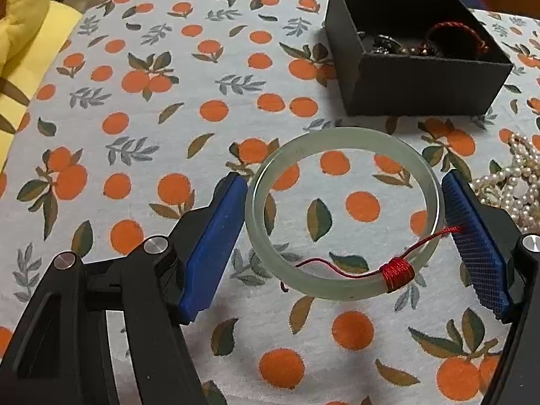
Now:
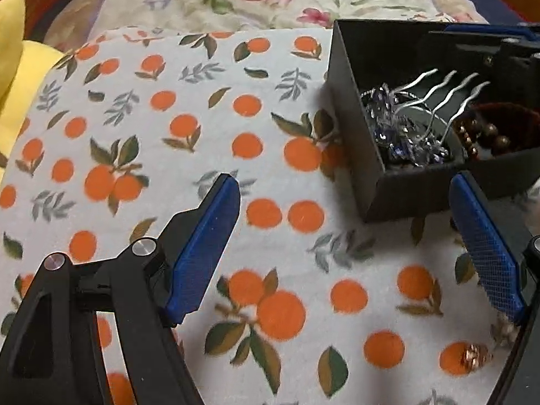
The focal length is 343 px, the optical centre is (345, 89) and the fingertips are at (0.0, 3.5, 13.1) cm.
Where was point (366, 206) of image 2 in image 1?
[351, 95]
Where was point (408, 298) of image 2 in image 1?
[383, 170]
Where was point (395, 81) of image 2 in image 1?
[380, 32]
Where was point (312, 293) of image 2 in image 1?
[305, 157]
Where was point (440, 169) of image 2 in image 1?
[406, 60]
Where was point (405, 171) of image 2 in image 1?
[380, 57]
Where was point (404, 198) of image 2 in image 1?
[380, 87]
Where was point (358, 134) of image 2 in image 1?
[347, 60]
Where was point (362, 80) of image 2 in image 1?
[355, 19]
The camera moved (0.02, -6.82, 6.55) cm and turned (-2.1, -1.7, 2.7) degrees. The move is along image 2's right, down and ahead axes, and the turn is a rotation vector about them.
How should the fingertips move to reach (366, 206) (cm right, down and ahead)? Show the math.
In image 1: (351, 95)
Lens distortion: small
Without the rotation = (351, 95) rotated by (2.1, 1.7, -2.7) degrees = (361, 82)
Shift in y = 82 - 206 = -124 px
Pixels from centre = 82 - 89 = -7 px
Depth = (focal length * move down - pixels from centre * move ahead) / shift = (343 * (-6.82) - (-7) * 6.55) / (-124) = (-2339.26 - (-45.85)) / (-124) = -2293.41 / (-124) = 18.5 cm
Right of the camera ≈ 1.2 cm
Down from the camera ≈ 6.6 cm
From the fingertips = (right, down, depth) - fingertips = (1.2, 6.6, 18.5) - (0.0, 3.5, 13.1) = (1.2, 3.1, 5.4) cm
Would the fingertips close on that exact spot? no
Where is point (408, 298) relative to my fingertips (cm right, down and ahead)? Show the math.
In image 1: (383, 170)
Lens distortion: too large to triangulate
Estimated depth ≈ 15.7 cm
Right of the camera ≈ 3.4 cm
Down from the camera ≈ 11.2 cm
From the fingertips = (right, down, depth) - fingertips = (3.4, 11.2, 15.7) - (0.0, 3.5, 13.1) = (3.4, 7.7, 2.6) cm
Would the fingertips close on that exact spot? no
